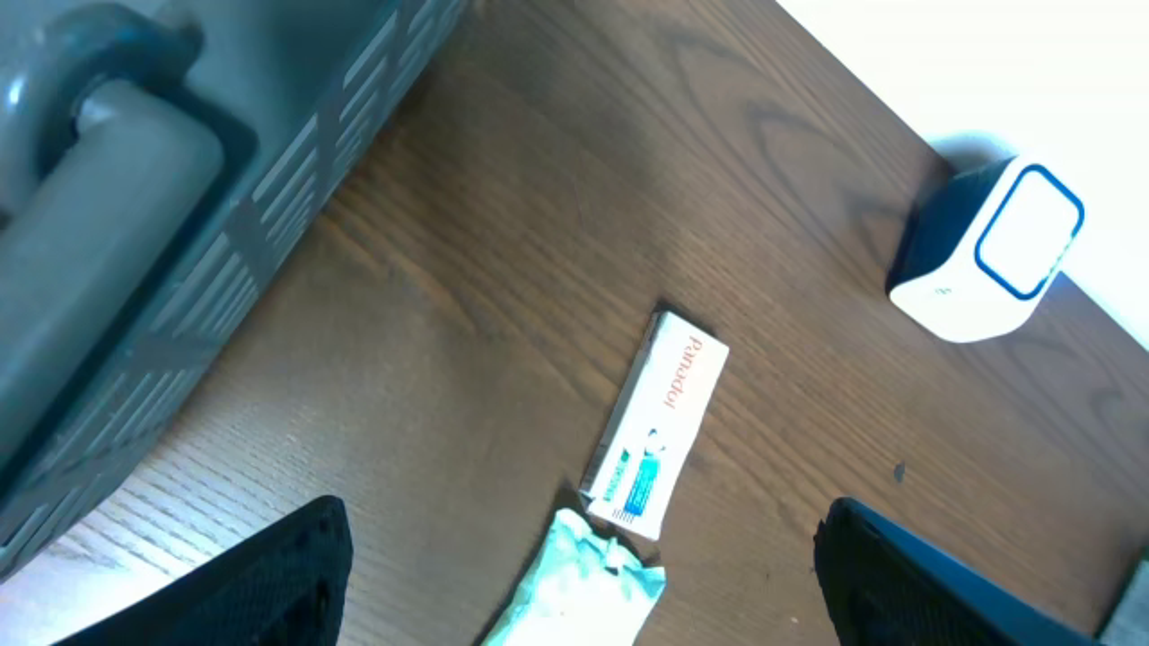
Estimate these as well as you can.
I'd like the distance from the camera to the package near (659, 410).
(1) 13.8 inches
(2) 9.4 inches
1
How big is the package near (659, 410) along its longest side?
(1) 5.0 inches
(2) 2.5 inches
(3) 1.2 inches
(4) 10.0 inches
1
